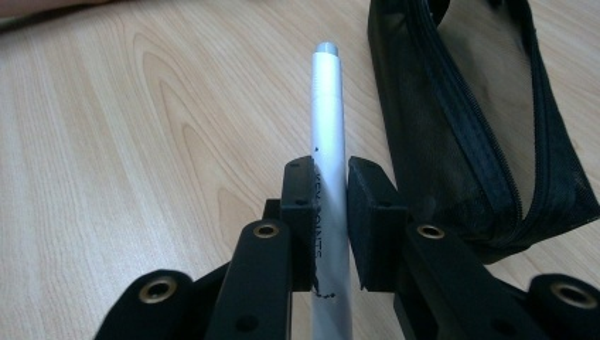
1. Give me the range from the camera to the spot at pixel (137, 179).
19.3cm.
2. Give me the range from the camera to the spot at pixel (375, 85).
23.9cm.
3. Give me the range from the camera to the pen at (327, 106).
12.1cm.
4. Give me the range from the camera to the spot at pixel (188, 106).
22.4cm.
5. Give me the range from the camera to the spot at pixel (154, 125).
21.5cm.
